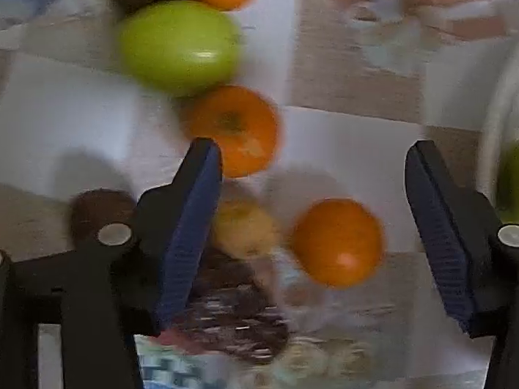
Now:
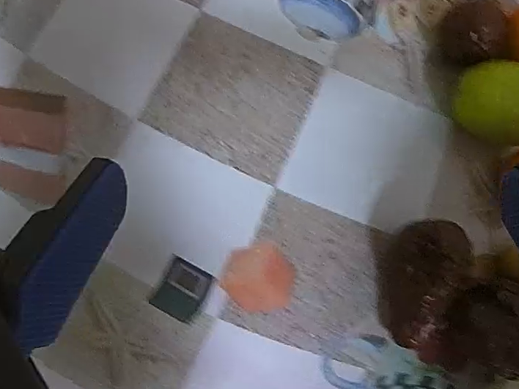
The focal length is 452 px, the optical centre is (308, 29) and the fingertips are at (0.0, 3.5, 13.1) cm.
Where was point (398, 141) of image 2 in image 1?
[81, 110]
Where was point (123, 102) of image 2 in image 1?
out of view
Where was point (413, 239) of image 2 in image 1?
[72, 211]
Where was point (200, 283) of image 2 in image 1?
out of view
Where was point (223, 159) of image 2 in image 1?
out of view
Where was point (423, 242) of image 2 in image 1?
[74, 214]
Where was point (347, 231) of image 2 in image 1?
[41, 207]
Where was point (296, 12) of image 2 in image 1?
out of view
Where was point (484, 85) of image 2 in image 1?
[140, 34]
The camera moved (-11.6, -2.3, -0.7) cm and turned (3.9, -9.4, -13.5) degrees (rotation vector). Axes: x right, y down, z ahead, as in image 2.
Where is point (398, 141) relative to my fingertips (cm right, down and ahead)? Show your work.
Same point in image 1: (81, 110)
Lens distortion: too large to triangulate
Estimated depth ~ 19.7 cm
Right of the camera ~ 4.1 cm
Down from the camera ~ 5.0 cm
From the fingertips = (right, down, depth) - fingertips = (4.1, 5.0, 19.7) - (0.0, 3.5, 13.1) = (4.1, 1.5, 6.6) cm
Between the fingers? no
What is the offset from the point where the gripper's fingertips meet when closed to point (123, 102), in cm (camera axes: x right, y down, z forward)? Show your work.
Same point in image 1: out of view, so can't triangulate
Estimated depth ~ 18.4 cm
Right of the camera ~ -8.1 cm
Down from the camera ~ 3.2 cm
From the fingertips = (right, down, depth) - fingertips = (-8.1, 3.2, 18.4) - (0.0, 3.5, 13.1) = (-8.1, -0.3, 5.3) cm
Between the fingers? no
